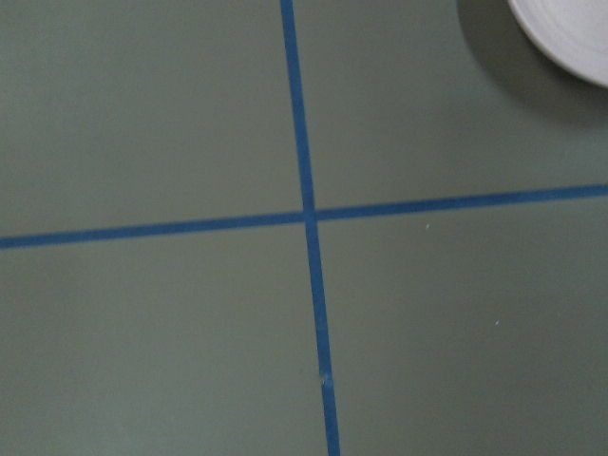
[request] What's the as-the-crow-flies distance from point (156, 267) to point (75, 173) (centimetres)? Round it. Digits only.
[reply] 10
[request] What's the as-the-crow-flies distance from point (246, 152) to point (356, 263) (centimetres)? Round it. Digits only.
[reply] 12
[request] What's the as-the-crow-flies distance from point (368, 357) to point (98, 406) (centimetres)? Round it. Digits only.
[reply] 22
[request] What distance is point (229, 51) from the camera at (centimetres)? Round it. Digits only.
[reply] 35
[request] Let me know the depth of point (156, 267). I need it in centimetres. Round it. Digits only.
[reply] 35
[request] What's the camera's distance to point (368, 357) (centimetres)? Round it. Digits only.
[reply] 35
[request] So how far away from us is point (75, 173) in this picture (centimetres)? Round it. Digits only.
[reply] 35
